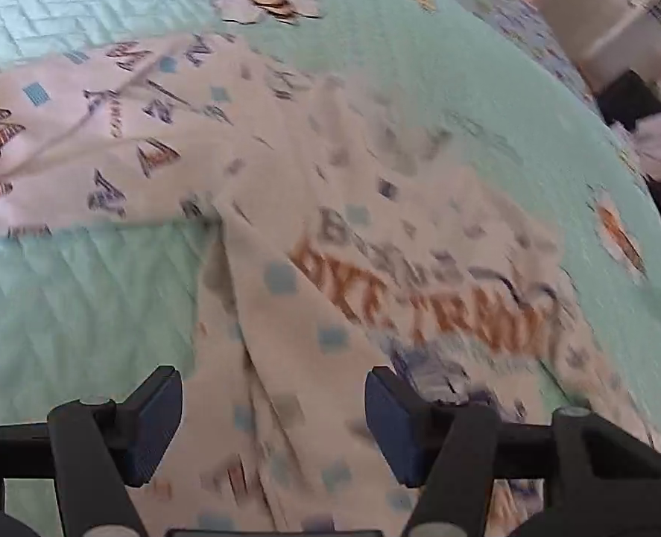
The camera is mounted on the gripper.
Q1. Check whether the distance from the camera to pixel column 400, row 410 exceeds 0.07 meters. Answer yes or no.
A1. Yes

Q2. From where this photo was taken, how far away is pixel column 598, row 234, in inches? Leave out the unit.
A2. 24.9

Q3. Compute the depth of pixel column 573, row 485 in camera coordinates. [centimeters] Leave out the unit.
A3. 7.2

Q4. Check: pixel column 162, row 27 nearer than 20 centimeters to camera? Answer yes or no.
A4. No

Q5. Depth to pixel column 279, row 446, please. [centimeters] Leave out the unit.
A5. 21.0

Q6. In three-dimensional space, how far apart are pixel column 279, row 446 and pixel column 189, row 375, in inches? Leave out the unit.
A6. 1.8

